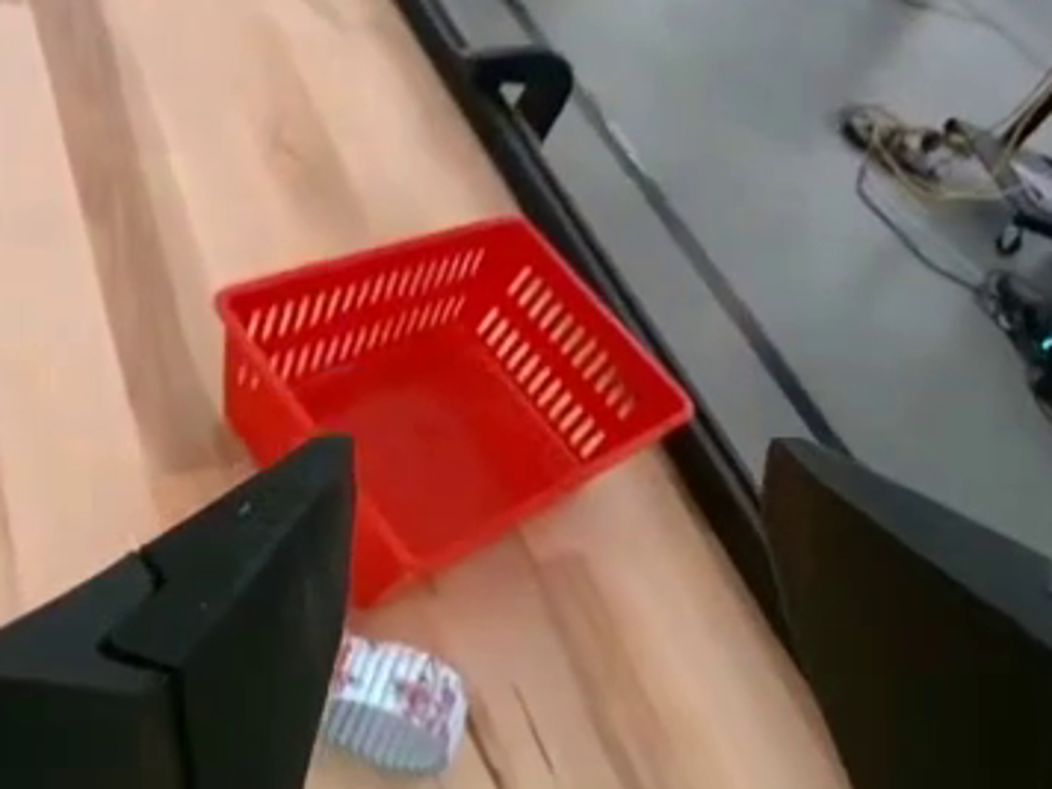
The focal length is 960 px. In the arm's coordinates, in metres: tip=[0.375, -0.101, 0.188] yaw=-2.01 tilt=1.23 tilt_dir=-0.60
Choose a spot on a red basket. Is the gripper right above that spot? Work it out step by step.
Red basket: at (447, 394)
Where the gripper would land: below the picture
Offset right in the picture ≈ 0.065 m
Offset up in the picture ≈ 0.205 m
Picture right, in the arm's axes = (cos(yaw), sin(yaw)) = (cos(-2.01), sin(-2.01)) = (-0.425, -0.905)
Picture up, in the arm's axes = (-sin(yaw), cos(yaw)) = (0.905, -0.425)
Move = offset right × picture right + offset up × picture up = 0.065 × (-0.425, -0.905) + 0.205 × (0.905, -0.425) = (0.158, -0.146) m
Goal = tip + move = (0.375, -0.101) + (0.158, -0.146) = (0.533, -0.247) m
Distance to move = √(0.158² + (-0.146)²) = 0.215 m
Lined up (within 0.02 m)? 0.215 ≥ 0.02, so no
